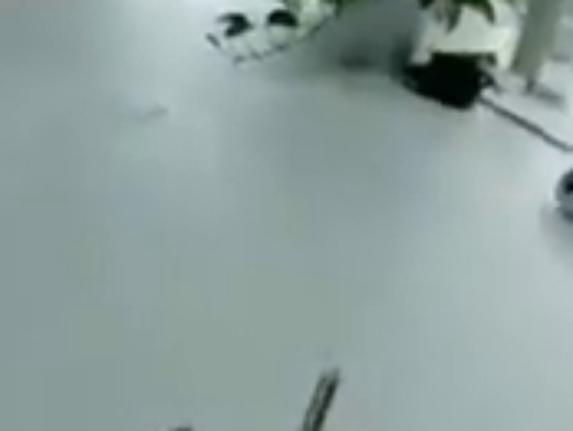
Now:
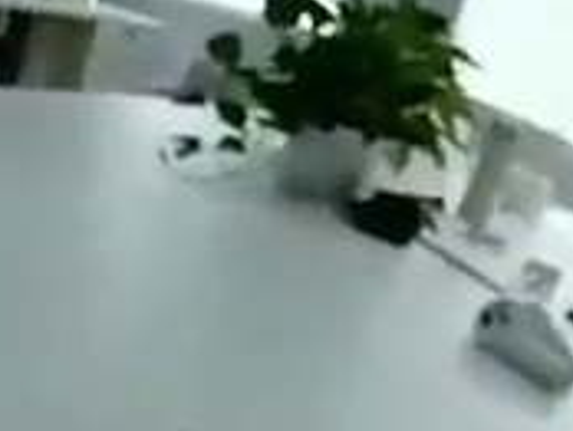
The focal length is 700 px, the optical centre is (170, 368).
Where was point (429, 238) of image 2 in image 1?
[494, 100]
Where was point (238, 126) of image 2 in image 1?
[287, 0]
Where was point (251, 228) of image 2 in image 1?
[310, 109]
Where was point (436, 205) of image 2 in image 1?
[490, 62]
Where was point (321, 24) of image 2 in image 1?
out of view
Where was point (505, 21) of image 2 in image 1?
out of view
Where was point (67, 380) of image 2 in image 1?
[169, 306]
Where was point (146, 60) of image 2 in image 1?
out of view
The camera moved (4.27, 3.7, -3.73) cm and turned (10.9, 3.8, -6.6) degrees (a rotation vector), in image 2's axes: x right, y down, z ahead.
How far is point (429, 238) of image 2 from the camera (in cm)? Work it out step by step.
Same point in image 1: (494, 100)
Lens distortion: too large to triangulate
Depth by eye: about 105.7 cm
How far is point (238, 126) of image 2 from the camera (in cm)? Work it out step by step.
Same point in image 1: (287, 0)
Lens distortion: too large to triangulate
Depth by eye: about 97.4 cm
